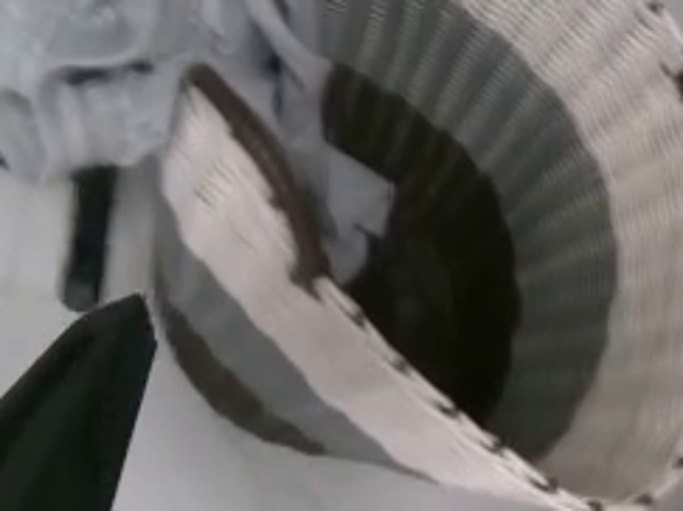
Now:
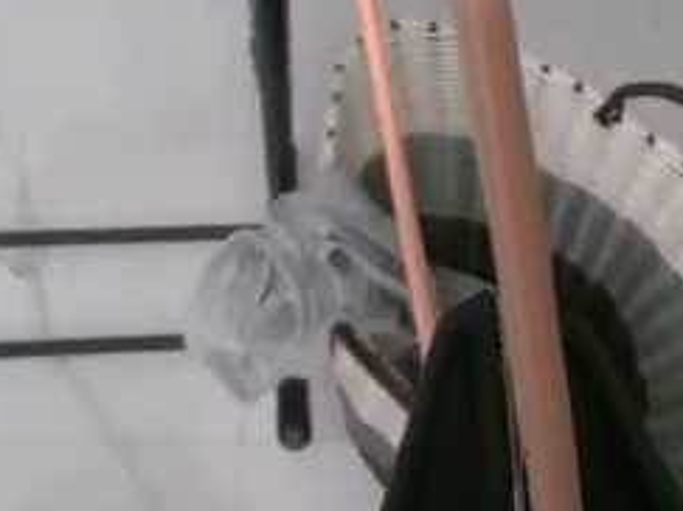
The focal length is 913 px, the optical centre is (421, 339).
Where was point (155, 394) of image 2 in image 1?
out of view
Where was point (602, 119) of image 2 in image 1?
out of view
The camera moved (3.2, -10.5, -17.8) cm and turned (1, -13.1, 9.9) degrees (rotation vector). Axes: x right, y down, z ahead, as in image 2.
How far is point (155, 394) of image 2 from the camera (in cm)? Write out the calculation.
Match in image 1: out of view, so can't triangulate
Depth by eye: about 110.7 cm
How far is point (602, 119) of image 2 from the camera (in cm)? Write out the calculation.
Match in image 1: out of view, so can't triangulate
Depth by eye: about 75.4 cm
